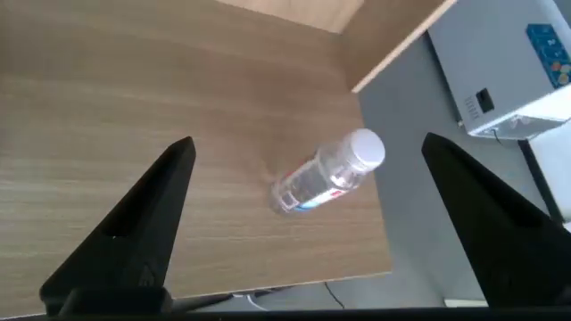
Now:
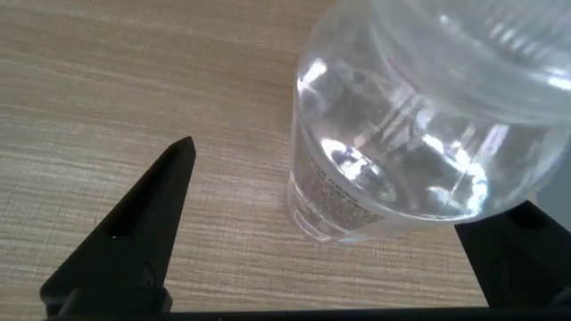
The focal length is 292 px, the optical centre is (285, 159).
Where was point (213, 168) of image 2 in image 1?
[222, 184]
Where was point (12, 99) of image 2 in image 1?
[106, 159]
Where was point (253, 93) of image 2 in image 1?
[233, 141]
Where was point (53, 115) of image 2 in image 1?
[132, 165]
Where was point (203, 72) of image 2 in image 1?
[205, 132]
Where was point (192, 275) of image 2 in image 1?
[223, 236]
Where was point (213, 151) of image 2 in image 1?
[220, 175]
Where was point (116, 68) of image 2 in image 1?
[157, 134]
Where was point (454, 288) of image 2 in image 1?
[335, 225]
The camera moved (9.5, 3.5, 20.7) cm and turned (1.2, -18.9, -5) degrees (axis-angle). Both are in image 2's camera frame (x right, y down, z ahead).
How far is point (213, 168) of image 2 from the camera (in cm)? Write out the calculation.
In image 1: (222, 184)
Lens distortion: small
Without the rotation = (222, 184) rotated by (-1.2, 18.9, 5) degrees = (317, 188)
Disparity in x = 317 − 213 = 104 px
Pixels from centre = 317 − 285 = 32 px
Depth = (focal length × move right − pixels from centre × move ahead) / disparity = (292 × 9.5 − 32 × 20.7) / 104 = (2774 − 662.4) / 104 = 2111.6 / 104 = 20.3 cm
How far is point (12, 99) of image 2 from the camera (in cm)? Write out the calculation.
In image 1: (106, 159)
Lens distortion: small
Without the rotation = (106, 159) rotated by (-1.2, 18.9, 5) degrees = (220, 155)
Disparity in x = 220 − 12 = 208 px
Pixels from centre = 220 − 285 = -65 px
Depth = (focal length × move right − pixels from centre × move ahead) / disparity = (292 × 9.5 − (-65) × 20.7) / 208 = (2774 − (-1345.5)) / 208 = 4119.5 / 208 = 19.8 cm
